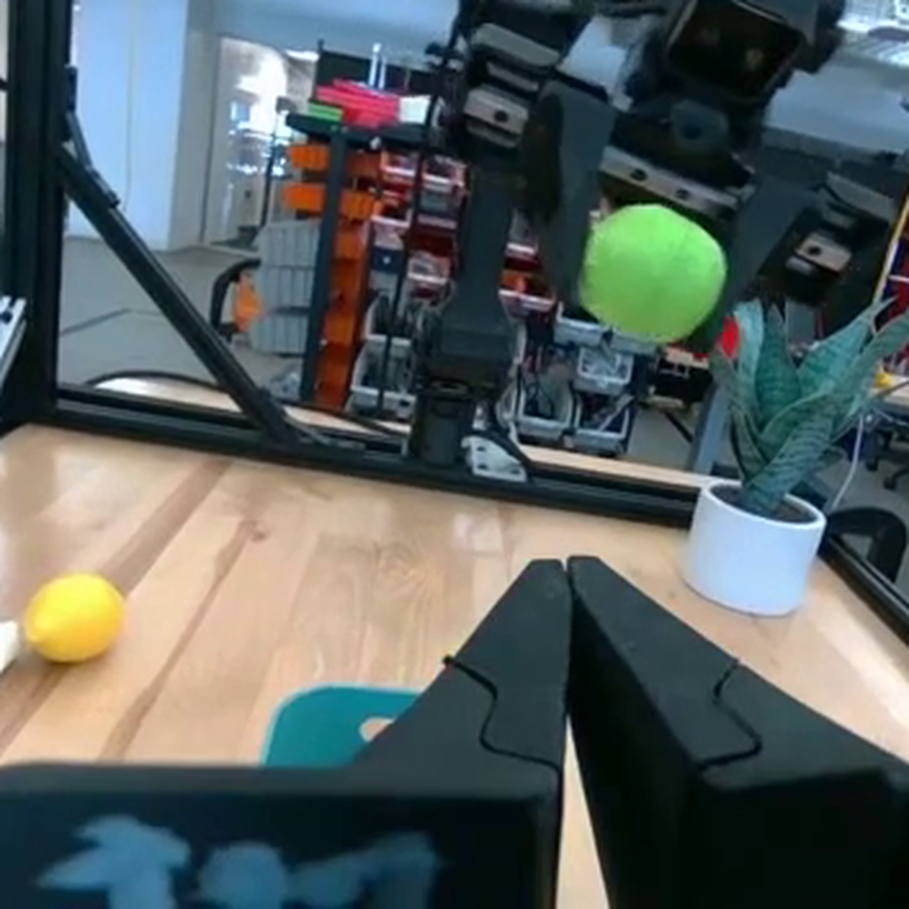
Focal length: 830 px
closer: the lemon at [73, 614] or the green ball	green ball
